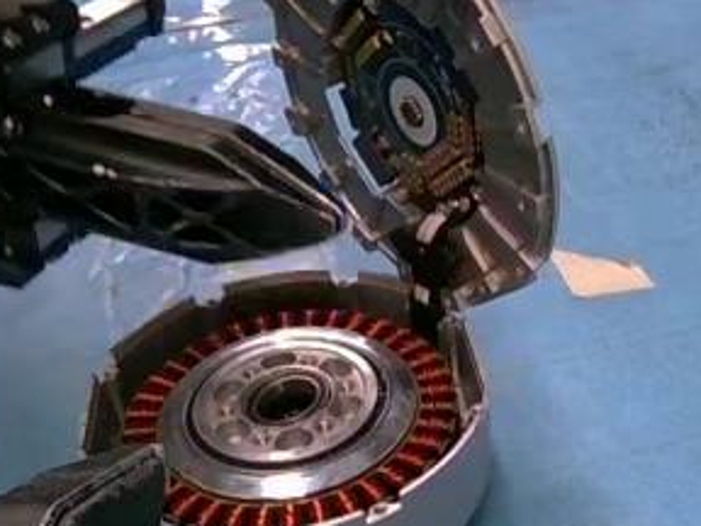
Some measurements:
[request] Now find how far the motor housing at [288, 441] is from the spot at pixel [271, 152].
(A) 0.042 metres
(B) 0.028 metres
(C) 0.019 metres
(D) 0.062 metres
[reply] D
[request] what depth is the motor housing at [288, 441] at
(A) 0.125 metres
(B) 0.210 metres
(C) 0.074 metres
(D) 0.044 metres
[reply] B
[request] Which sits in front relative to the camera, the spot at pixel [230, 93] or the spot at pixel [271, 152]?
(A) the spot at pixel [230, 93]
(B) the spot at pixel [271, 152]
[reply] B
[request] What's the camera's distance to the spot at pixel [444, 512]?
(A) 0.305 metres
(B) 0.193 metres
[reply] B
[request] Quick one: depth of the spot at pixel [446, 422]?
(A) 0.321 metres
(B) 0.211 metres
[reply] B
